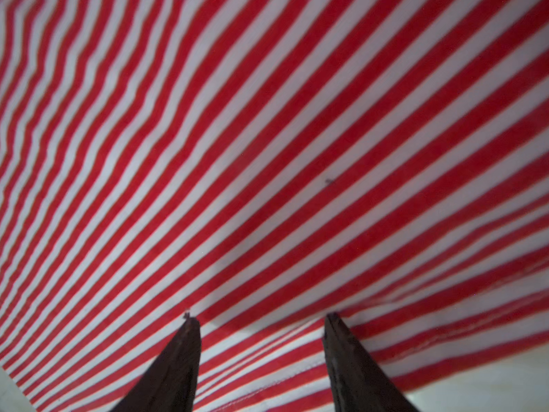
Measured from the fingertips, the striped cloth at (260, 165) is 62 mm away.
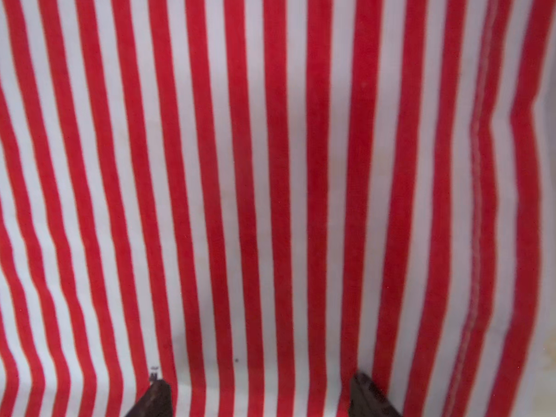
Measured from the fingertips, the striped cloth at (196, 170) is 66 mm away.
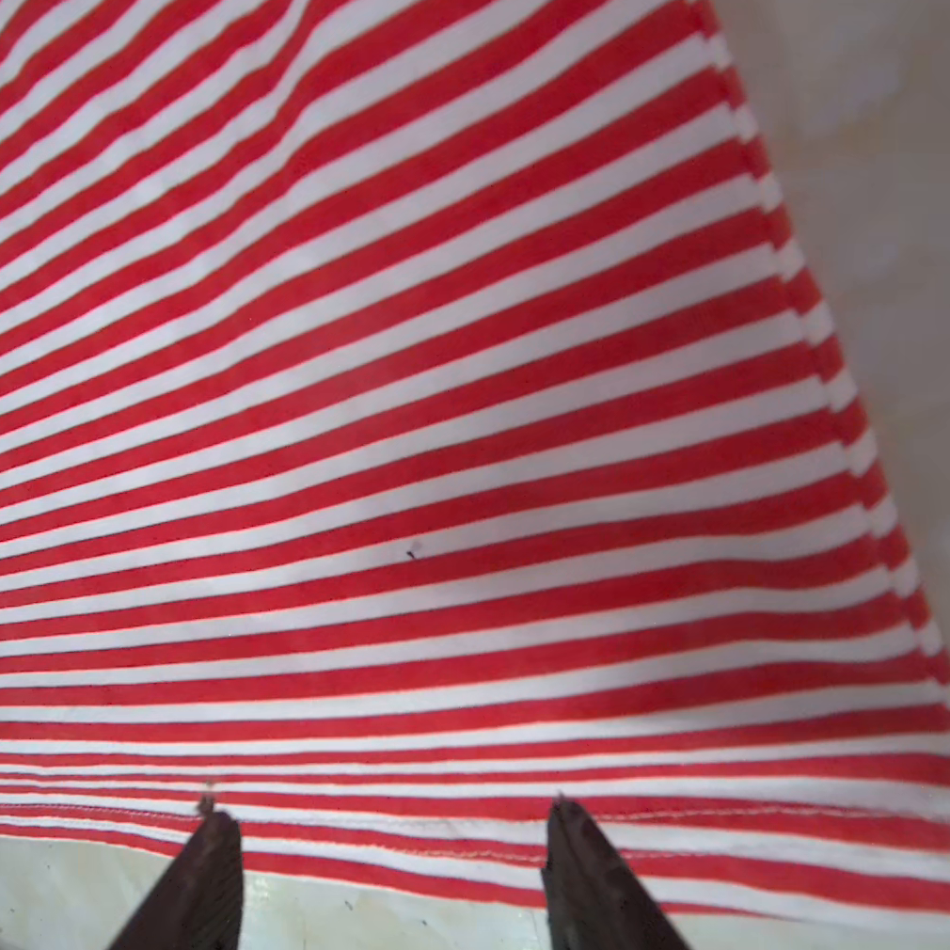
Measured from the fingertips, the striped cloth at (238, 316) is 97 mm away.
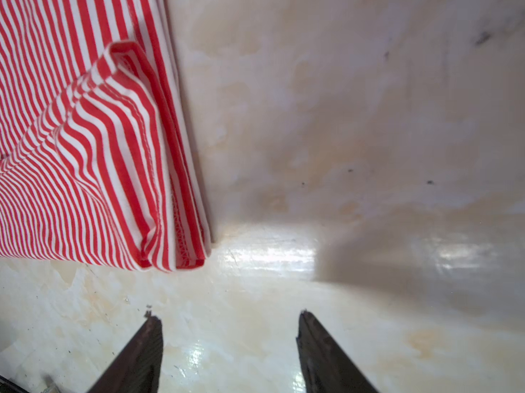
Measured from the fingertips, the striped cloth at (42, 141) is 174 mm away.
